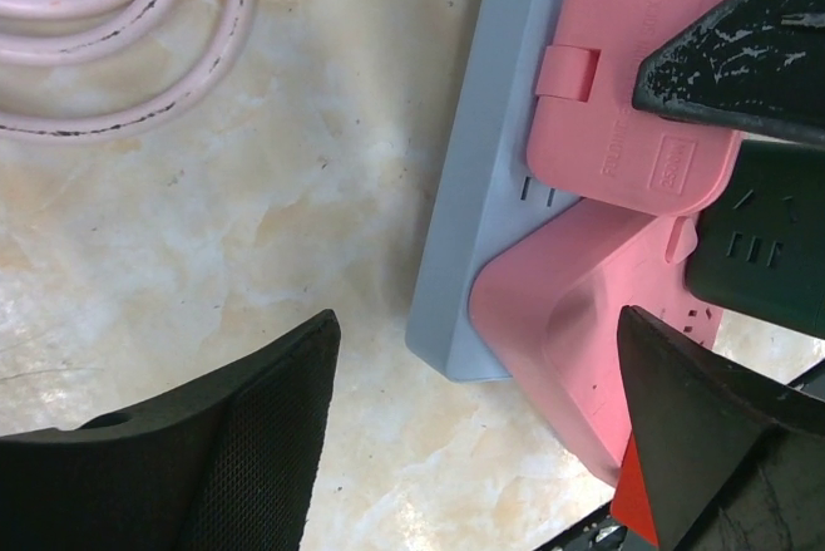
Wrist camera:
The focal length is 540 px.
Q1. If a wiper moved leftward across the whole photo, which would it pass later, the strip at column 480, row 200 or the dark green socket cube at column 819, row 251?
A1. the strip

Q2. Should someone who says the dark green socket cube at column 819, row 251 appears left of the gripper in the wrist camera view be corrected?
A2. yes

